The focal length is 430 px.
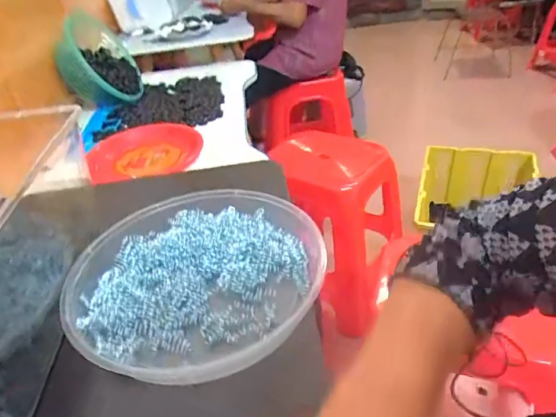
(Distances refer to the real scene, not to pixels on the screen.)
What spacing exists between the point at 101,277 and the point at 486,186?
1.519m

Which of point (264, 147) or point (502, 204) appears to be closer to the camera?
point (502, 204)

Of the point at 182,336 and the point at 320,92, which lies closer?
the point at 182,336

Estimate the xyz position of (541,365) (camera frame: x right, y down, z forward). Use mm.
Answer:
(385, 230, 636)

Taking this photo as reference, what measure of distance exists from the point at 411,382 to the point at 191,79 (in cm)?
118.4

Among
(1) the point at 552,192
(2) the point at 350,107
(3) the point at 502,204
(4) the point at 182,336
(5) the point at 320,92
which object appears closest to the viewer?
(1) the point at 552,192

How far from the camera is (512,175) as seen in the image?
5.237 feet

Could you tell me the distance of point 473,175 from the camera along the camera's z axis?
158.8 centimetres

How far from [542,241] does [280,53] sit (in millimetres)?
1441

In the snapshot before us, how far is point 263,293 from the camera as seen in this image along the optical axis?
0.400 metres

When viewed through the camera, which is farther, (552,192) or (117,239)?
(117,239)

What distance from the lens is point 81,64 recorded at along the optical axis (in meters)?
1.076

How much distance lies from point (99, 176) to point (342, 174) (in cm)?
64.0

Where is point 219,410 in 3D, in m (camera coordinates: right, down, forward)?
(-0.048, 0.164, 0.351)

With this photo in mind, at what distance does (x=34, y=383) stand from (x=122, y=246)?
0.161 metres

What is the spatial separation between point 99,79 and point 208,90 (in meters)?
0.276

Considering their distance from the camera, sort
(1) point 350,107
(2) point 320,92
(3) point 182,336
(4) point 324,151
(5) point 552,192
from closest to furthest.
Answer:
(5) point 552,192, (3) point 182,336, (4) point 324,151, (2) point 320,92, (1) point 350,107

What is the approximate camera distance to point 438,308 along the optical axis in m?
0.280

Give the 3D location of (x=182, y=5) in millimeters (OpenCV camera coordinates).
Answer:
(-433, -925, 1979)

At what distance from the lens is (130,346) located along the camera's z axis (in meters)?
0.364

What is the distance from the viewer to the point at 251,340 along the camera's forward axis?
36.2cm

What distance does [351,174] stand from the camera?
1185mm

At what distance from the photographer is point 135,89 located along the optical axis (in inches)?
47.15
